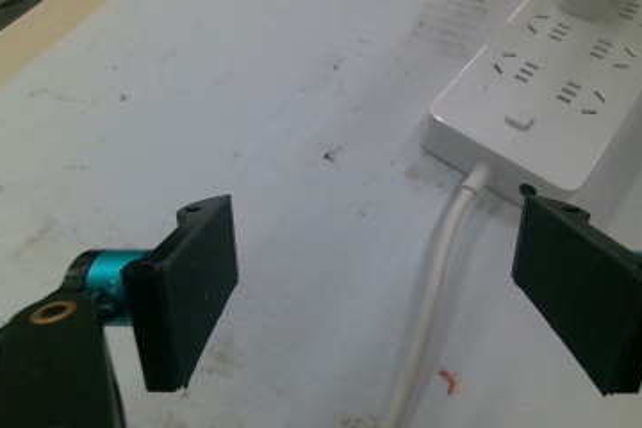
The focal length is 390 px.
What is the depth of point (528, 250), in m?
0.106
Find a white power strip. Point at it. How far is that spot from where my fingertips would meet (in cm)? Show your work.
Where the fingertips would meet: at (373, 239), depth ≈ 11.4 cm
White power strip: at (534, 107), depth ≈ 20.8 cm
Ahead = object depth - fingertip depth = 20.8 - 11.4 = 9.4 cm
Right of the fingertips ≈ 9.5 cm
Down from the fingertips ≈ -6.5 cm
Distance = sqrt(ahead^2 + right^2 + down^2) = sqrt(9.4^2 + 9.5^2 + (-6.5)^2) = 14.9 cm
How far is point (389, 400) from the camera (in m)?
0.173
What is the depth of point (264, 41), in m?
0.286
